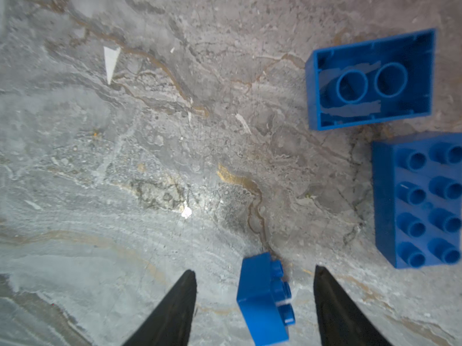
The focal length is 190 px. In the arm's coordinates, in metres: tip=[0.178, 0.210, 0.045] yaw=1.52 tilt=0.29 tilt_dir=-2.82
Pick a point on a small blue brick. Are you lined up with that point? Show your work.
Small blue brick: at (260, 300)
Spot straight below the gripper: (254, 239)
Gap right in the picture ≈ 0.006 m
Gap up in the picture ≈ -0.015 m
Picture right, in the arm's axes = (cos(yaw), sin(yaw)) = (cos(1.52), sin(1.52)) = (0.051, 0.999)
Picture up, in the arm's axes = (-sin(yaw), cos(yaw)) = (-0.999, 0.051)
Move = gap right × picture right + gap up × picture up = 0.006 × (0.051, 0.999) + (-0.015) × (-0.999, 0.051) = (0.015, 0.005) m
New position = tip + move = (0.178, 0.210) + (0.015, 0.005) = (0.193, 0.215) m
Length of the move = √(0.015² + 0.005²) = 0.016 m
Lined up (within 0.02 m)? 0.016 < 0.02, so yes
